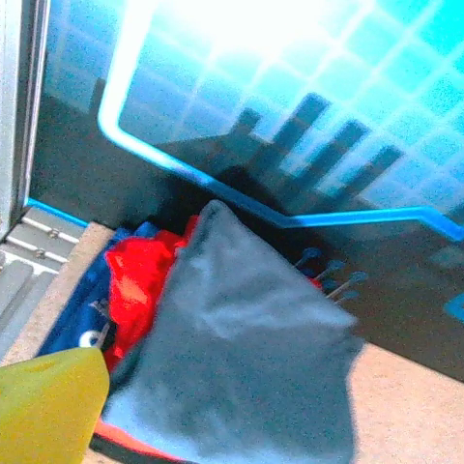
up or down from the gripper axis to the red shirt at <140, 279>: down
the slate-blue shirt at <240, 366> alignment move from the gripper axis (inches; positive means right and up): -1.7, -6.4
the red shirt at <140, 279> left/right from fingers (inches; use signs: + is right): -4.9
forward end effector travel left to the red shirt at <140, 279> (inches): 7.2
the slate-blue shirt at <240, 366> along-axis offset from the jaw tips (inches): 6.1
